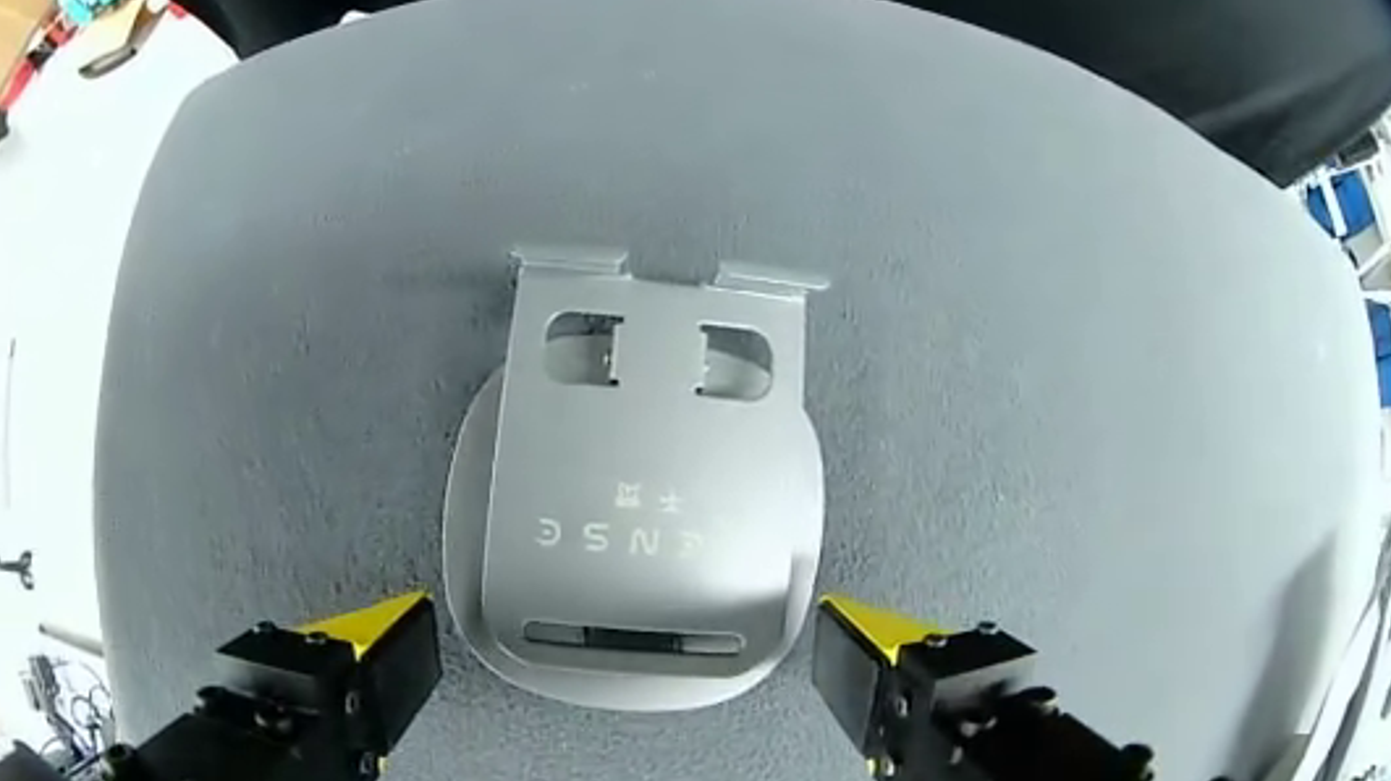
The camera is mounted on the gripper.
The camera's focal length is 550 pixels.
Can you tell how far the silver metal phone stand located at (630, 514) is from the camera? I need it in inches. 3.9in.
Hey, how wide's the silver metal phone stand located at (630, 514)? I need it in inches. 3.2in.
